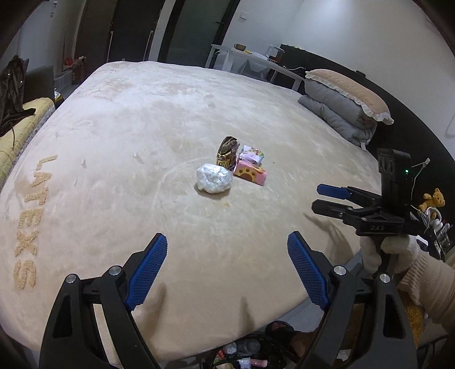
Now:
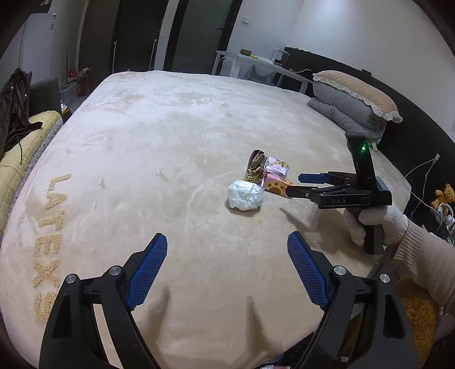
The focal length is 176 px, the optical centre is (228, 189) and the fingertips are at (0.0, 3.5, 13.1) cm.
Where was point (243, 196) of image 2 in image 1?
[210, 178]
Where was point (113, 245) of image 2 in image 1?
[86, 218]
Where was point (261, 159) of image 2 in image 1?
[232, 145]
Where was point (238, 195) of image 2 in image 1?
[205, 178]
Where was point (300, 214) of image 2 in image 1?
[270, 201]
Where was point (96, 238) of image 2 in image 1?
[73, 212]
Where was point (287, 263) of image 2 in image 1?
[251, 246]
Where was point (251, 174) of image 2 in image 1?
[221, 159]
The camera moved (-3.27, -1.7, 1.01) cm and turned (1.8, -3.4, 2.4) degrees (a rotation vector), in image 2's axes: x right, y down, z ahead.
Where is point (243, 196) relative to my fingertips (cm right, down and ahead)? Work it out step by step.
Match in image 1: (210, 178)
Lens distortion: small
Without the rotation = (210, 178) rotated by (-1.8, 3.4, -2.4) degrees = (220, 184)
Shift in x = 220 − 243 = -23 px
Pixels from centre = 220 − 228 = -8 px
Depth = (focal length × move right − pixels from centre × move ahead) / shift = (176 × (-3.27) − (-8) × 1.01) / (-23) = (-575.52 − (-8.08)) / (-23) = -567.44 / (-23) = 24.7 cm
Right of the camera = (x − centre x) × depth / focal length = (243 − 228) × 24.7 / 176 = 2.1 cm
Down from the camera = (y − centre y) × depth / focal length = (196 − 189) × 24.7 / 176 = 1.0 cm
Offset = (right, down, depth) − fingertips = (2.1, 1.0, 24.7) − (0.0, 3.5, 13.1) = (2.1, -2.5, 11.6) cm
If I closed now, would that point be between the fingertips? no
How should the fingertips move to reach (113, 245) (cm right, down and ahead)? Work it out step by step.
Match in image 1: (86, 218)
Lens distortion: too large to triangulate
Estimated depth ≈ 16.9 cm
Right of the camera ≈ -13.8 cm
Down from the camera ≈ 6.6 cm
Offset = (right, down, depth) − fingertips = (-13.8, 6.6, 16.9) − (0.0, 3.5, 13.1) = (-13.8, 3.1, 3.8) cm
If I closed now, would that point be between the fingertips? no
